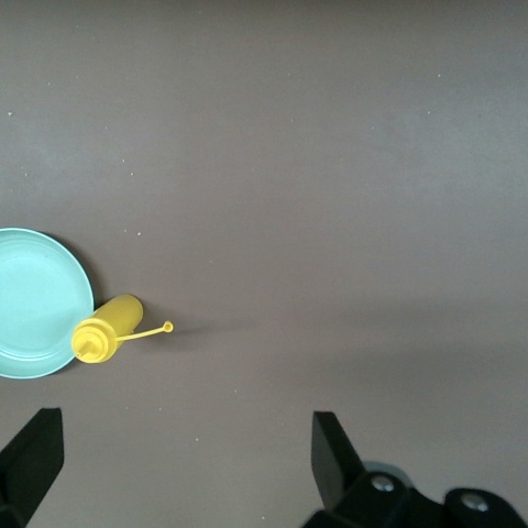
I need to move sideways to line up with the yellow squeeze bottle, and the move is 4.1 inches to the left.
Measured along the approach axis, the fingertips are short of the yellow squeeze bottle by 9.9 inches.
